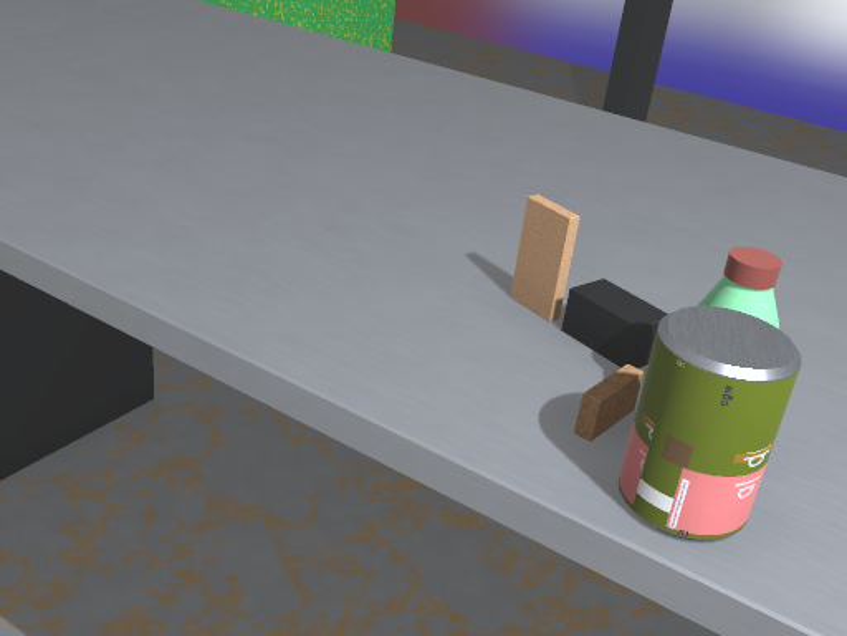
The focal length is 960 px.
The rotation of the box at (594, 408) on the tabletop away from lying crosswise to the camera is 49°.
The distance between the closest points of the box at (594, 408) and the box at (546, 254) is 4.3 in.
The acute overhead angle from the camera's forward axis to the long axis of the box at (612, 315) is 42°.
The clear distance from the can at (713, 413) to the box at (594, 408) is 1.2 in.
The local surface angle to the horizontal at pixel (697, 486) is 90°.
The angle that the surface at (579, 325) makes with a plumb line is 0°.
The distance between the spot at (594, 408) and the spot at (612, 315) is 4.4 in.
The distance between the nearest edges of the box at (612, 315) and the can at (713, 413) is 4.0 in.
